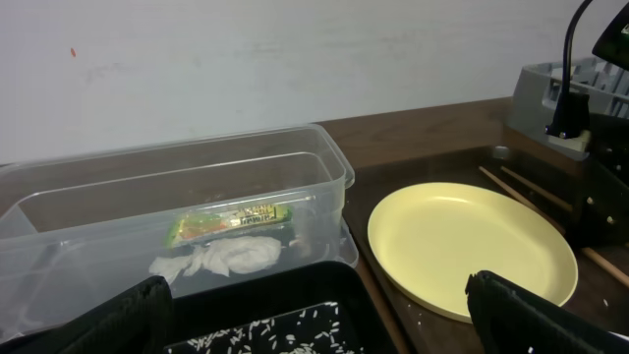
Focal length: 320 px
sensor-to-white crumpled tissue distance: 29 centimeters
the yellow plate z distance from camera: 33 centimeters
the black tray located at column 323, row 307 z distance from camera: 27 centimeters
